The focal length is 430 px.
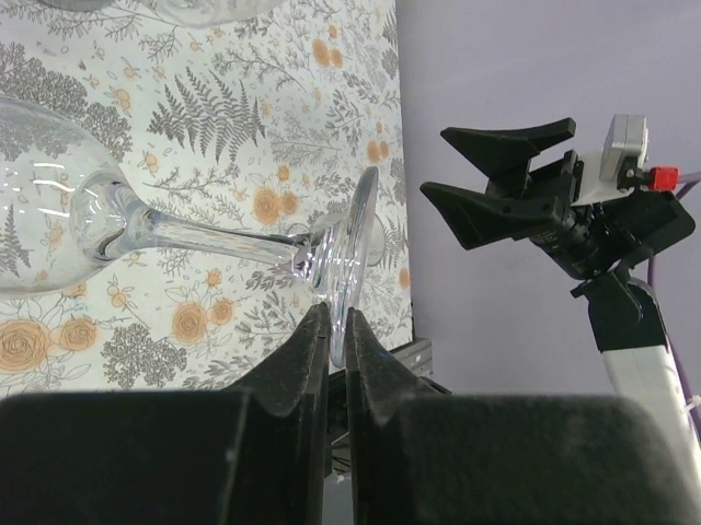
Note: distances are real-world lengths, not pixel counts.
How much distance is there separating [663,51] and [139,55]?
2.289 feet

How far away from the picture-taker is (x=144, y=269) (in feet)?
1.300

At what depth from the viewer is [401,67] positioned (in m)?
0.880

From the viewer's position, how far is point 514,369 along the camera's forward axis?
78.9cm

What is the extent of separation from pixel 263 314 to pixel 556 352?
524 millimetres

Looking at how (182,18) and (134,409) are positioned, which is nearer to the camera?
(134,409)

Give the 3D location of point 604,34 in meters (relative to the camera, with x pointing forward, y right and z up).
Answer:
(0.663, 0.410, 0.363)

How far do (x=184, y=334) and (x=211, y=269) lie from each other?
0.240ft

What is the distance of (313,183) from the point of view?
0.602 m

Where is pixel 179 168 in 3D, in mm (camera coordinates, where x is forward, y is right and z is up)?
(429, -163, 98)

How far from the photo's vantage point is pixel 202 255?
0.449m

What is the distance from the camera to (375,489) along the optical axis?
6.1 centimetres

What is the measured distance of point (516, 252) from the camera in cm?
75.9

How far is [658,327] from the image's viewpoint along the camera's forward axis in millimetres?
394

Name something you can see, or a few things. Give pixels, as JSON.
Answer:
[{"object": "wine glass", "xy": [219, 238]}]

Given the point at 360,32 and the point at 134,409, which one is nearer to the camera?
the point at 134,409

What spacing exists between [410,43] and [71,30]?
687 millimetres

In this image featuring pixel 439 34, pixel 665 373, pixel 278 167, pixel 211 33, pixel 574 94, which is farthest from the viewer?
pixel 439 34
